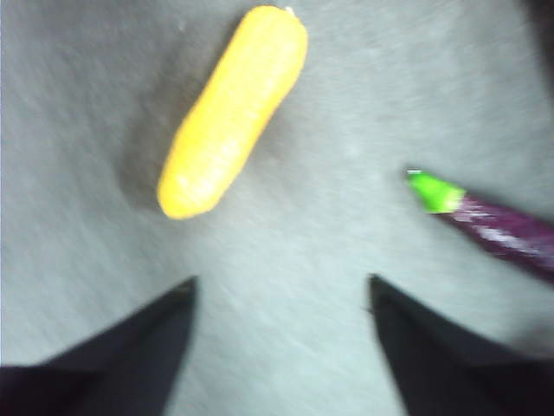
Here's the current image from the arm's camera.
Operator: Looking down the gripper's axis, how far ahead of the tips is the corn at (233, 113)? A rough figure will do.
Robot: Looks like 0.10m.
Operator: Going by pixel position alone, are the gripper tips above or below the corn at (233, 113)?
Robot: The gripper tips appear below the corn at (233, 113) in the frame.
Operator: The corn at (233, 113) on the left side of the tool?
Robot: yes
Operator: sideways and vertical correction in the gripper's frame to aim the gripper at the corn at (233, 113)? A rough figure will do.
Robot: The gripper should go 0.03m to the left and 0.05m up.
